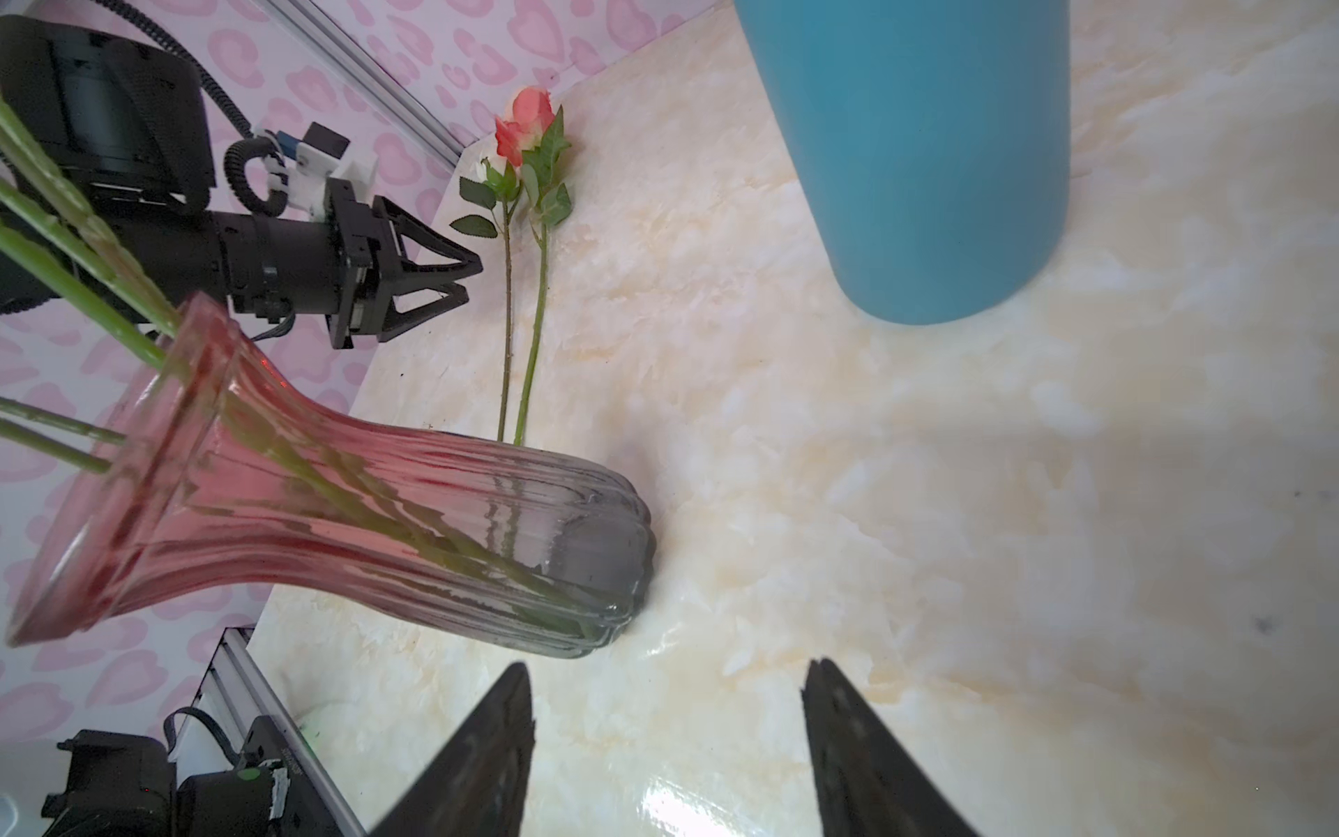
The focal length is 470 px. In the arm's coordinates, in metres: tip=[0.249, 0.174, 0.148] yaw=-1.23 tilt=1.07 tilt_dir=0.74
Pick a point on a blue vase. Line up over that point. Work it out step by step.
Blue vase: pixel (918, 94)
Going straight down, the gripper lands at: (853, 680)
Error right in the picture ≈ 0.076 m
Error up in the picture ≈ 0.141 m
Picture right, in the arm's axes = (cos(yaw), sin(yaw)) = (cos(-1.23), sin(-1.23)) = (0.334, -0.942)
Picture up, in the arm's axes = (-sin(yaw), cos(yaw)) = (0.942, 0.334)
Move = error right × picture right + error up × picture up = 0.076 × (0.334, -0.942) + 0.141 × (0.942, 0.334) = (0.158, -0.024) m
Goal = tip + move = (0.249, 0.174) + (0.158, -0.024) = (0.407, 0.150) m
Distance to move = √(0.158² + (-0.024)²) = 0.160 m
Already lined up (within 0.02 m)? 0.160 ≥ 0.02, so no
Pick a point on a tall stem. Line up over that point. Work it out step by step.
Tall stem: pixel (523, 413)
Going straight down, the gripper lands at: (853, 680)
Error right in the picture ≈ -0.236 m
Error up in the picture ≈ 0.187 m
Picture right, in the arm's axes = (cos(yaw), sin(yaw)) = (cos(-1.23), sin(-1.23)) = (0.334, -0.942)
Picture up, in the arm's axes = (-sin(yaw), cos(yaw)) = (0.942, 0.334)
Move = error right × picture right + error up × picture up = -0.236 × (0.334, -0.942) + 0.187 × (0.942, 0.334) = (0.097, 0.285) m
Goal = tip + move = (0.249, 0.174) + (0.097, 0.285) = (0.346, 0.459) m
Distance to move = √(0.097² + 0.285²) = 0.301 m
Already lined up (within 0.02 m)? 0.301 ≥ 0.02, so no
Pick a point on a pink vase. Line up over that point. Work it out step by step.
Pink vase: pixel (495, 542)
Going straight down, the gripper lands at: (853, 680)
Error right in the picture ≈ -0.117 m
Error up in the picture ≈ 0.051 m
Picture right, in the arm's axes = (cos(yaw), sin(yaw)) = (cos(-1.23), sin(-1.23)) = (0.334, -0.942)
Picture up, in the arm's axes = (-sin(yaw), cos(yaw)) = (0.942, 0.334)
Move = error right × picture right + error up × picture up = -0.117 × (0.334, -0.942) + 0.051 × (0.942, 0.334) = (0.009, 0.127) m
Goal = tip + move = (0.249, 0.174) + (0.009, 0.127) = (0.258, 0.301) m
Distance to move = √(0.009² + 0.127²) = 0.127 m
Already lined up (within 0.02 m)? 0.127 ≥ 0.02, so no
